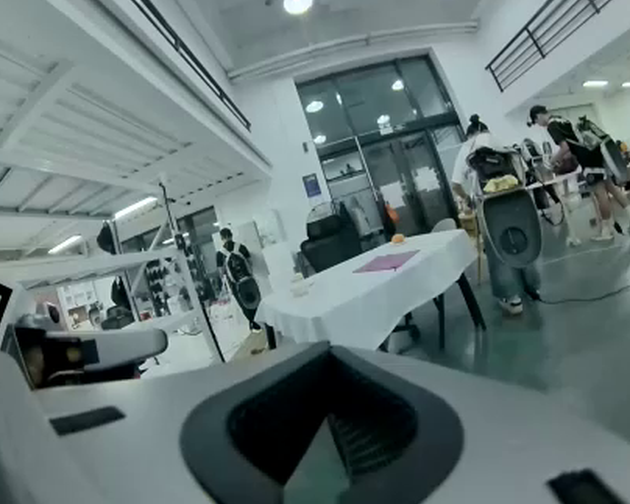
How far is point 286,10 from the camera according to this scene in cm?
321.2

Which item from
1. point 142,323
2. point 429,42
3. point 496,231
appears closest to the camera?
point 496,231

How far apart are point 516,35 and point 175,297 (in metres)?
9.200

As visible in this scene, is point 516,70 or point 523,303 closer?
point 523,303

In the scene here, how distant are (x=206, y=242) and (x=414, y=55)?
6847 mm

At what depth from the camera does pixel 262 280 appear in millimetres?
4437

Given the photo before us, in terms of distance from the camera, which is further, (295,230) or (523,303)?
(295,230)

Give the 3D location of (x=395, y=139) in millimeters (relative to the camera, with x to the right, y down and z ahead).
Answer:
(1801, -2498, 4696)

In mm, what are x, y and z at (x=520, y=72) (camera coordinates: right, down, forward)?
(4412, -3723, 3080)

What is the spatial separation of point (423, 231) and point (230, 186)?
430.0cm

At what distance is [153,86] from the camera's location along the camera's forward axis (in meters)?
1.322

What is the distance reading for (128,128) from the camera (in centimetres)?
196.7

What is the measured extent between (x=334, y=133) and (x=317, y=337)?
4955mm

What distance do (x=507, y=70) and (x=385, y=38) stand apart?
116.23 inches

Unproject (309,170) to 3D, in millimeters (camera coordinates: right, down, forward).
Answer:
(-123, -1672, 4651)

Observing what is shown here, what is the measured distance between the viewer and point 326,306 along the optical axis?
2.830ft

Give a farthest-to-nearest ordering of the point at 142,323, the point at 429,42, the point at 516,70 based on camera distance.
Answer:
the point at 429,42
the point at 516,70
the point at 142,323

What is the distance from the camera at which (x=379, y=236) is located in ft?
16.172

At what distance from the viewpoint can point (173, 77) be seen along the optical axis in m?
1.565

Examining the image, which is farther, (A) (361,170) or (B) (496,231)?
(A) (361,170)

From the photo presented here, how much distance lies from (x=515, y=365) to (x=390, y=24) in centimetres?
641.4

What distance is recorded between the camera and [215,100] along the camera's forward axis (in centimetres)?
226.1

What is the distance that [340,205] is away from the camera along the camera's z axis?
15.240 feet
